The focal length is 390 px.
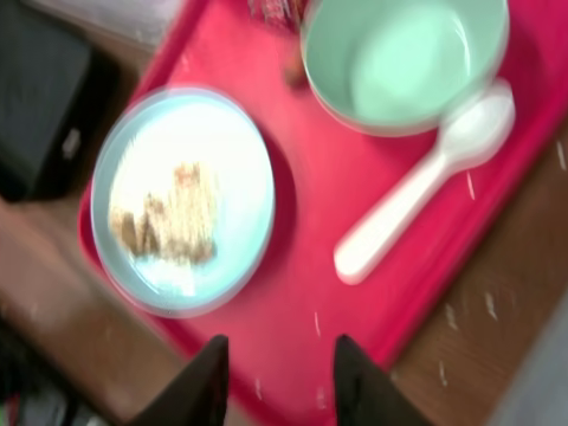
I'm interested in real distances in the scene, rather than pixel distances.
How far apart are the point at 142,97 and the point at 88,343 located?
24.3 centimetres

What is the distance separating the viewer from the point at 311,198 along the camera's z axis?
29.5 cm

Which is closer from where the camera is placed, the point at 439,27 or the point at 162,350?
the point at 439,27

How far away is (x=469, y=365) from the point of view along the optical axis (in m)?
0.250

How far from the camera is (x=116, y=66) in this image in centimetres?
37.6

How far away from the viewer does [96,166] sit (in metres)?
0.352

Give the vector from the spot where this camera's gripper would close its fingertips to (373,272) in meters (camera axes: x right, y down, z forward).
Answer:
(0.065, 0.008, 0.180)

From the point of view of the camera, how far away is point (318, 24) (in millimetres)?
257

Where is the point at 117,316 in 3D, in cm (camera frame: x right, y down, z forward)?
(-15.7, 9.8, 36.0)

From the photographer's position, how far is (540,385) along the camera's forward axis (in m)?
0.231

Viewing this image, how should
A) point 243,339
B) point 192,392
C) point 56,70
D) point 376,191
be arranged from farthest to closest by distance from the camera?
point 56,70 → point 243,339 → point 376,191 → point 192,392

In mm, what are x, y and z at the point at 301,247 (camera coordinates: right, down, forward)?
(13, 27, 295)

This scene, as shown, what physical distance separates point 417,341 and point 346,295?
0.057m

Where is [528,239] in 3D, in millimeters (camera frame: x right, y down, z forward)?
(155, 17, 242)

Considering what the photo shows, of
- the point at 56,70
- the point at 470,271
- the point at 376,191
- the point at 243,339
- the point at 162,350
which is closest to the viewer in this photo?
the point at 470,271

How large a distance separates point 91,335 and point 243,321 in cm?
17.0

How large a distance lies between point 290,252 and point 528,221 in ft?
0.531

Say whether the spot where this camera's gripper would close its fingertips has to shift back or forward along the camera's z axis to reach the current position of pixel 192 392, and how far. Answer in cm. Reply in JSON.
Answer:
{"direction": "back", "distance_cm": 3.1}

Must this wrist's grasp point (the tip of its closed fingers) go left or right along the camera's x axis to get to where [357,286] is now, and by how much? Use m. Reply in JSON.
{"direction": "right", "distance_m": 0.054}

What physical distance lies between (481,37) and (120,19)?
32.6 cm

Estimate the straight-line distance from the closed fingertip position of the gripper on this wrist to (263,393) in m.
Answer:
0.232

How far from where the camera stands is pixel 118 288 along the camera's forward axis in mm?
337

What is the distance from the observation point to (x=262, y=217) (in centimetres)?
29.8

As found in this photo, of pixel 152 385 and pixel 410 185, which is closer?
pixel 410 185

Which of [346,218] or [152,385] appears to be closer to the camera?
[346,218]

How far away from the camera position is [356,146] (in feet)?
0.934

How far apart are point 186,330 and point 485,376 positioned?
228 millimetres
